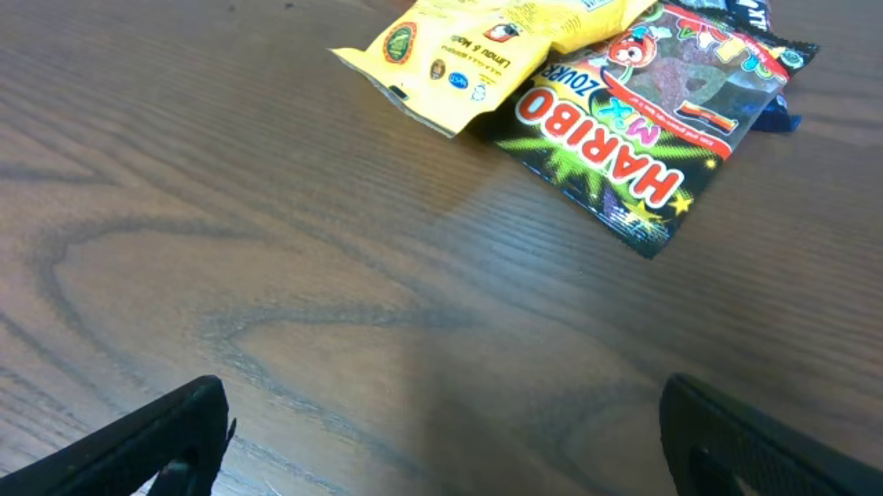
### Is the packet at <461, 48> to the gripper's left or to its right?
Right.

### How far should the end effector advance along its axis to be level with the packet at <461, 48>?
17.0 cm along the approach axis.

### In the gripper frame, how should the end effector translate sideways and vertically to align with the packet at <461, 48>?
It's 1.1 cm to the right and 6.8 cm up in the gripper's frame.

